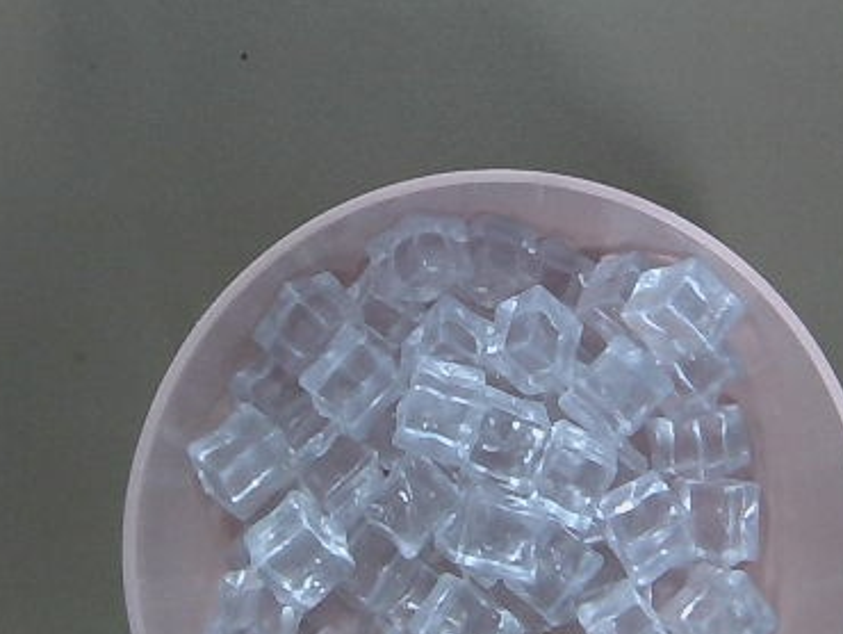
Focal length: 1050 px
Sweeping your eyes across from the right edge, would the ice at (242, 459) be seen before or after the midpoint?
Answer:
After.
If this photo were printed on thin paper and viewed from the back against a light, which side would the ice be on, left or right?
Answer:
Right.
